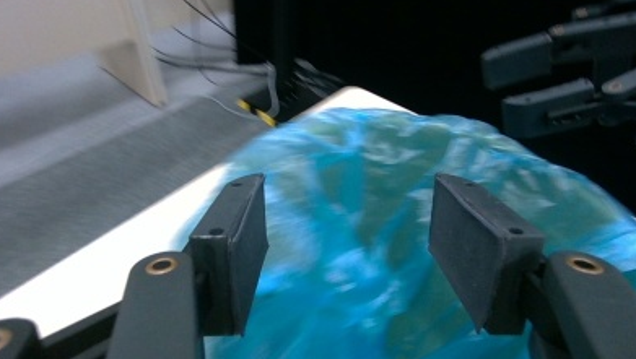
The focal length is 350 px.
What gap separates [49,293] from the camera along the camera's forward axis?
0.335 metres

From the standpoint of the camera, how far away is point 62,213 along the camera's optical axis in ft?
3.887

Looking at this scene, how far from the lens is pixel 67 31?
125.1cm

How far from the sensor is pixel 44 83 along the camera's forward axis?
5.635ft

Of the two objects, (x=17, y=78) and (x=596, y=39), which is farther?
(x=17, y=78)

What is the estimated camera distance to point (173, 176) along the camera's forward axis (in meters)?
1.350

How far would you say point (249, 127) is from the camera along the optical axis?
159.4 cm

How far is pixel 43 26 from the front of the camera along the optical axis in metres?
1.192

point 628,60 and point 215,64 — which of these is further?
point 215,64

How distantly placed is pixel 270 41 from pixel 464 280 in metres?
1.584

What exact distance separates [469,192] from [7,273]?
1334mm

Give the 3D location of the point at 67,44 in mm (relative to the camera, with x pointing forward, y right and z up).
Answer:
(1272, -904, 488)

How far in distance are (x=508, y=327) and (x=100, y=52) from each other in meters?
2.132

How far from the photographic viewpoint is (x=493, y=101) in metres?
1.163

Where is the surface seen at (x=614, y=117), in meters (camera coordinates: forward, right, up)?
(0.176, 0.150, 0.031)

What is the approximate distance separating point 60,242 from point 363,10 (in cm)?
131.0

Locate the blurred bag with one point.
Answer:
(360, 218)

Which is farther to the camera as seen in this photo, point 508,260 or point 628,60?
point 628,60
